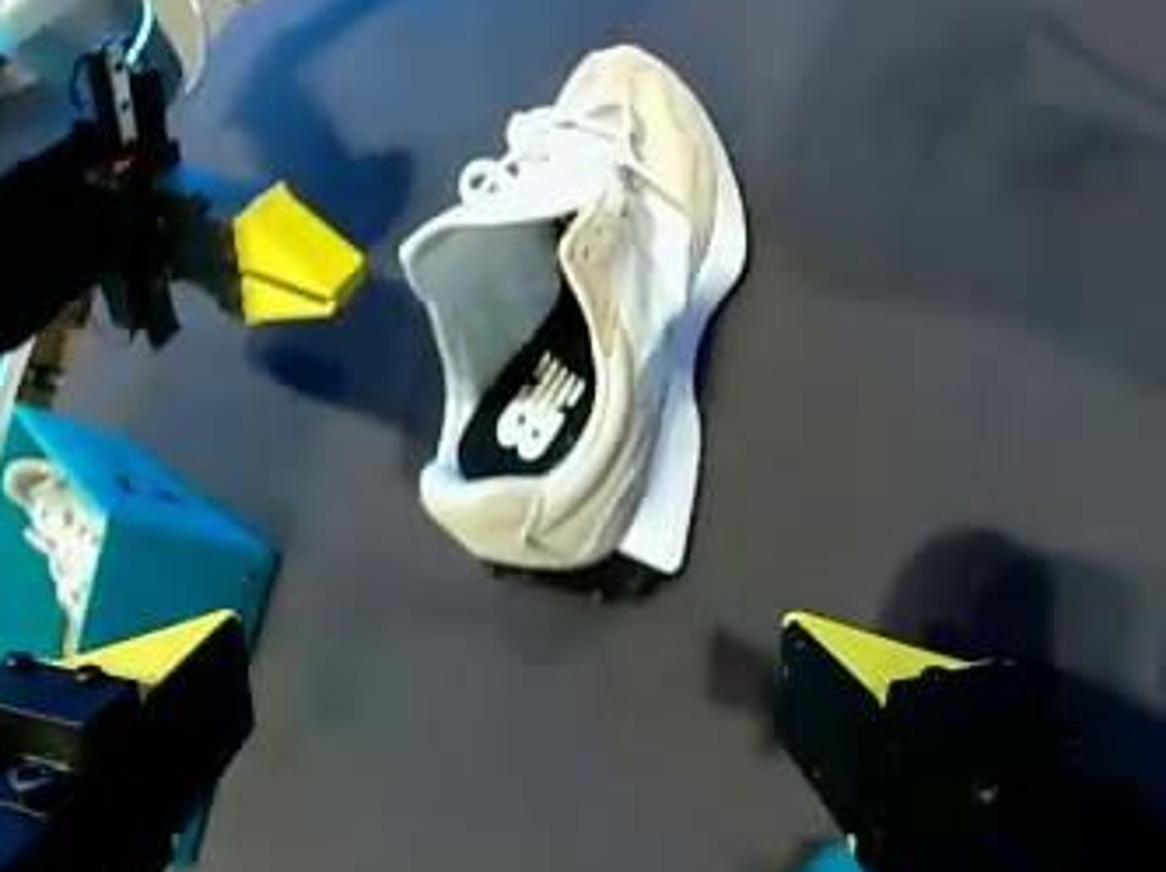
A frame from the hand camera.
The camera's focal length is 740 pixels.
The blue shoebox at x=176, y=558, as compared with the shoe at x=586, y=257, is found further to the left in the image.
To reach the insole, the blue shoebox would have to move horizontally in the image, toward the right.
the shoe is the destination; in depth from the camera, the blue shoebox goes closer
